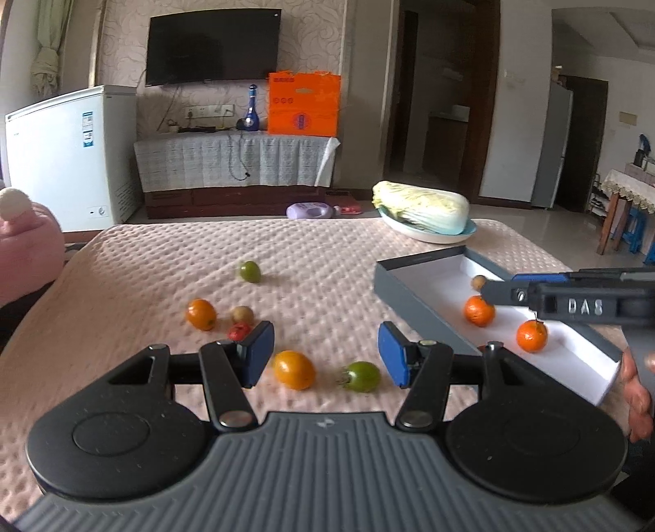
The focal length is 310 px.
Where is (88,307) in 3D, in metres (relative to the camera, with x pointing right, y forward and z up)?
(-0.297, 0.291, -0.064)

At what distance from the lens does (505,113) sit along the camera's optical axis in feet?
7.33

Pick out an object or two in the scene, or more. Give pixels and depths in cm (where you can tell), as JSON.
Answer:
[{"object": "small brown fruit", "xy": [478, 281]}, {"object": "yellow tomato", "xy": [294, 369], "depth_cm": 23.7}, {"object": "green tomato", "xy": [361, 377], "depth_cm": 24.1}, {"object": "grey box", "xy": [414, 293]}, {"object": "orange carton", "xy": [304, 104], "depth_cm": 158.7}]

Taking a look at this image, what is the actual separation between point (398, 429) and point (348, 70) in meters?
2.28

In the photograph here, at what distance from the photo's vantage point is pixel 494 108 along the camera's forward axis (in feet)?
7.21

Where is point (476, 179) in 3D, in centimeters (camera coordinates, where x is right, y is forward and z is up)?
(139.2, 254.3, 71.7)

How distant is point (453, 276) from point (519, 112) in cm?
282.1

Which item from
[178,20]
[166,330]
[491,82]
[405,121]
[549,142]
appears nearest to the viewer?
[166,330]

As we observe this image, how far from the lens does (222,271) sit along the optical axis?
406mm

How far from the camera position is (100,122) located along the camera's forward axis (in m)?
1.16

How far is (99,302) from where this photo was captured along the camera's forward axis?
0.999 ft

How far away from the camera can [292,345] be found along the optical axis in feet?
0.97

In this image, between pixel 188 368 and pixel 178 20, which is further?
pixel 178 20

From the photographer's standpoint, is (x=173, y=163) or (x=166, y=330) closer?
(x=166, y=330)

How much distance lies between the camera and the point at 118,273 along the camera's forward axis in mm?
366

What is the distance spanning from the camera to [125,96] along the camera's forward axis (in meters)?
1.38

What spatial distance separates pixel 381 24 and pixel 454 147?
1632 mm

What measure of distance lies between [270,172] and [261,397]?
1645 mm
